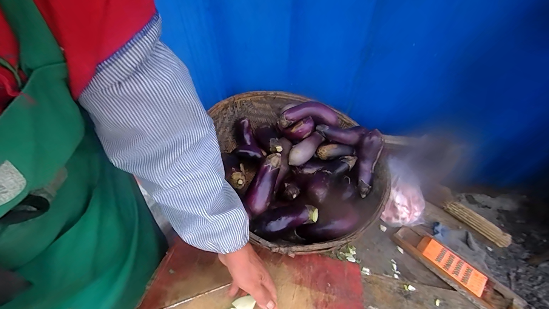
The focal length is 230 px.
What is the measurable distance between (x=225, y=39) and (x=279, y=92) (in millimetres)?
226

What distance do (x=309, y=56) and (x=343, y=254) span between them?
77.5 cm

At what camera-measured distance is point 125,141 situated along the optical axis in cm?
29.6

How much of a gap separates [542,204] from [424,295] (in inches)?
52.10

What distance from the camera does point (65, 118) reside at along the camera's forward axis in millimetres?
209

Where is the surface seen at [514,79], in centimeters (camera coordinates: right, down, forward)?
(68.0, -21.3, 66.0)

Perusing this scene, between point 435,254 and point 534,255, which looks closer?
point 435,254

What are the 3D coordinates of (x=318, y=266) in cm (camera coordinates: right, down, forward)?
(9.3, 23.6, 49.2)

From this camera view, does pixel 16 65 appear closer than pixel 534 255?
Yes

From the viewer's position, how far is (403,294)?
1.657ft

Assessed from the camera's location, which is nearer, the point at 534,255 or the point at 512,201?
the point at 534,255

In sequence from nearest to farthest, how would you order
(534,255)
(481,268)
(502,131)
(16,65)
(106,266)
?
(16,65) < (106,266) < (481,268) < (502,131) < (534,255)

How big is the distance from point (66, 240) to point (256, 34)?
2.151 feet

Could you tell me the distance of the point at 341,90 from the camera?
95.8cm

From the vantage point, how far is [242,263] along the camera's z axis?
1.153 feet

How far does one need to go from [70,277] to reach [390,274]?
2.037 feet

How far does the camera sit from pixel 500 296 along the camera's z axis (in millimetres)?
542

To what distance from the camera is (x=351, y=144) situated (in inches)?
26.55

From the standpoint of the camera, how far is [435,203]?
754 millimetres

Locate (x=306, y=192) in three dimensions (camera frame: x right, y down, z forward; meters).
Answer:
(0.080, 0.095, 0.575)

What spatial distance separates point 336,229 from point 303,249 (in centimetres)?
9.8

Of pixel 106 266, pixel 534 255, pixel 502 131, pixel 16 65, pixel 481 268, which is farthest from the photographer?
pixel 534 255

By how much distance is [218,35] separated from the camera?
67.8 cm
